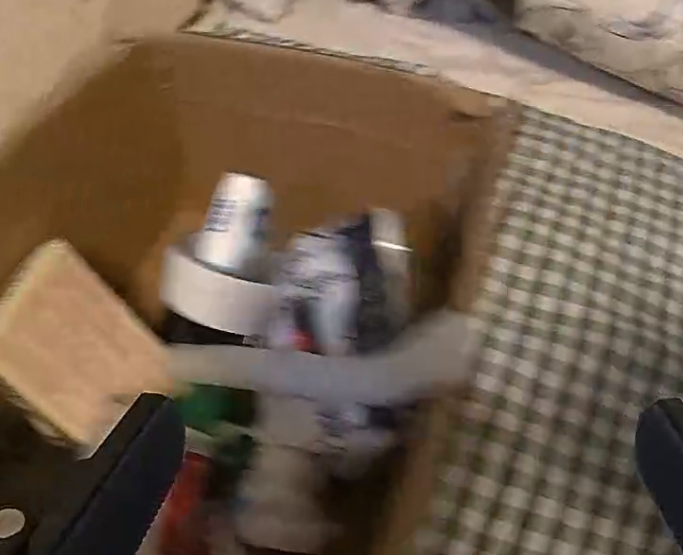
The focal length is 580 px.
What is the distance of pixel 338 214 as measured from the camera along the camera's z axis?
365mm

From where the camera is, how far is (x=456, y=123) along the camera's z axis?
0.923 ft

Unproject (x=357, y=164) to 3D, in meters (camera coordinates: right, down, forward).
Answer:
(0.008, -0.065, 0.329)

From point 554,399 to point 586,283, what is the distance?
0.324 ft

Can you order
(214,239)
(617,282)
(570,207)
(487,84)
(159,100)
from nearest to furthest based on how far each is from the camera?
1. (214,239)
2. (159,100)
3. (617,282)
4. (570,207)
5. (487,84)

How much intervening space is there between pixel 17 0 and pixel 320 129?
0.357 metres

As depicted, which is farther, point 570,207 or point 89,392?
point 570,207

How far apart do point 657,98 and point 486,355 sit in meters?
0.391

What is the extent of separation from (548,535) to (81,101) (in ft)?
1.123

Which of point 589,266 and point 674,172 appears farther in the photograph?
point 674,172

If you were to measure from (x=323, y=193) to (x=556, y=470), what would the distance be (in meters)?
0.216

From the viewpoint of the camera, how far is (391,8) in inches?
24.83

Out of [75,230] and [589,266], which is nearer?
[75,230]

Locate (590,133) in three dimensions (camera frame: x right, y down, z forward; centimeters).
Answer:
(22.5, -13.0, 48.2)

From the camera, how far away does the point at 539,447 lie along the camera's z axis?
1.014ft

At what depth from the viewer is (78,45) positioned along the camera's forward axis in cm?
43.4

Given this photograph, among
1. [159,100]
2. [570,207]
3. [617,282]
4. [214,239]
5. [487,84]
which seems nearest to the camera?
[214,239]

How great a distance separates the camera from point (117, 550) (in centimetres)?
8.3

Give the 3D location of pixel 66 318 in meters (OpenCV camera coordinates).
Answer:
(-0.137, 0.022, 0.266)

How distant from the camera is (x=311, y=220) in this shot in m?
0.379

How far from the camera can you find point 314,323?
0.285 meters

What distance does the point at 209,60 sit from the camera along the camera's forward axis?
31.1 centimetres

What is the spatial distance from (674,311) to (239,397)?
30.0 cm
